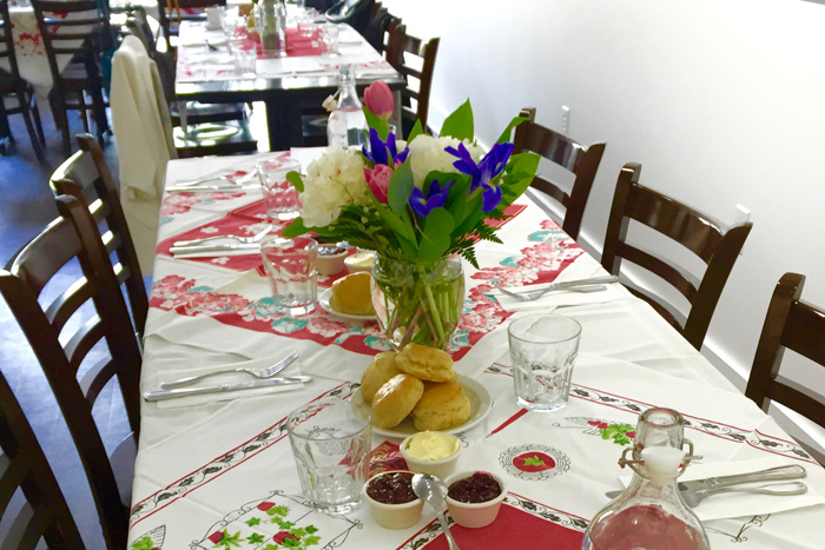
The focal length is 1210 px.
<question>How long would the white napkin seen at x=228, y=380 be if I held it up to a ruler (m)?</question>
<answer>0.190 m.</answer>
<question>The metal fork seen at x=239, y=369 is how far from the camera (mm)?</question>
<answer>1603 mm.</answer>
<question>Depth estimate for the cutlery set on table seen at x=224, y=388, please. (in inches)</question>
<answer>61.5 in.</answer>
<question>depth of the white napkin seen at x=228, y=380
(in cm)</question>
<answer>159.0 cm.</answer>
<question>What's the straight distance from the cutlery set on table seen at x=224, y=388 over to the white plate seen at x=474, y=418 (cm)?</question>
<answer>33.1 cm.</answer>
